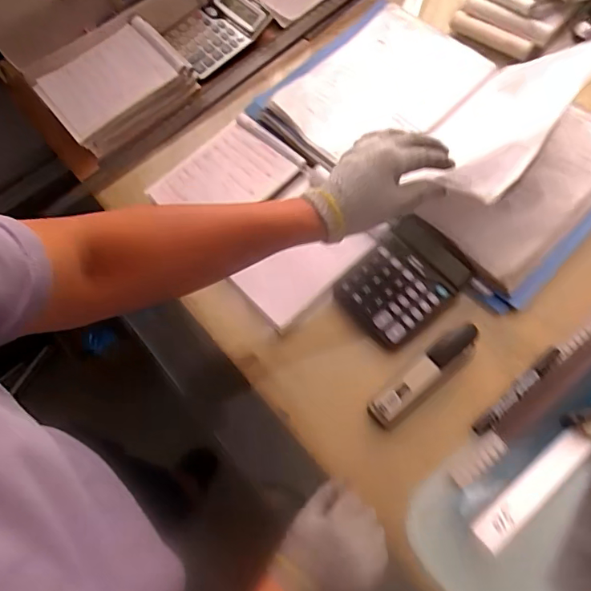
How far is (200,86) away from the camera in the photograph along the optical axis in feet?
2.432

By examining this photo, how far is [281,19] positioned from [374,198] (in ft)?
1.547

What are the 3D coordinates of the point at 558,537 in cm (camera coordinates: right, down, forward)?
(27.1, 24.9, 49.9)

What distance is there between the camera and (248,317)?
2.120 feet

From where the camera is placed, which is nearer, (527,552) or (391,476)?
(527,552)

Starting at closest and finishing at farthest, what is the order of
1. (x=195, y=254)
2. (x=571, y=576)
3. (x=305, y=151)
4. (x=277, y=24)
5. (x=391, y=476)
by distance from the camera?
1. (x=195, y=254)
2. (x=571, y=576)
3. (x=391, y=476)
4. (x=305, y=151)
5. (x=277, y=24)

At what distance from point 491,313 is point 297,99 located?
403 mm

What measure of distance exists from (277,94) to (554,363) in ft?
1.691

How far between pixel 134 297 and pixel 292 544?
0.944 ft

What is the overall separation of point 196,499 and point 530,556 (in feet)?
2.895

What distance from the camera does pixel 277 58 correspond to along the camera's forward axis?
78.1cm

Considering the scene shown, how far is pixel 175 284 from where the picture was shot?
1.417ft

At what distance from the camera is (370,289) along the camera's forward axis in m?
0.604

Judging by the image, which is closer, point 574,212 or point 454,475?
point 454,475

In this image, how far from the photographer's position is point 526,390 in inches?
21.73

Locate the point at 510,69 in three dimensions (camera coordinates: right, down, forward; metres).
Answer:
(0.312, -0.328, 0.707)

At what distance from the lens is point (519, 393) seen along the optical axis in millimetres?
548

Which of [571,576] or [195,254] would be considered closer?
[195,254]

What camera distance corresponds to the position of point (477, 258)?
0.604 metres

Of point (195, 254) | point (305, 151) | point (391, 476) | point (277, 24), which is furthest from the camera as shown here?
point (277, 24)

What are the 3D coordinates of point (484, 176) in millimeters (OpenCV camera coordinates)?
(203, -128, 523)

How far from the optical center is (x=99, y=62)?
2.354 feet

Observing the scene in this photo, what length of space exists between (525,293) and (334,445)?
311 mm
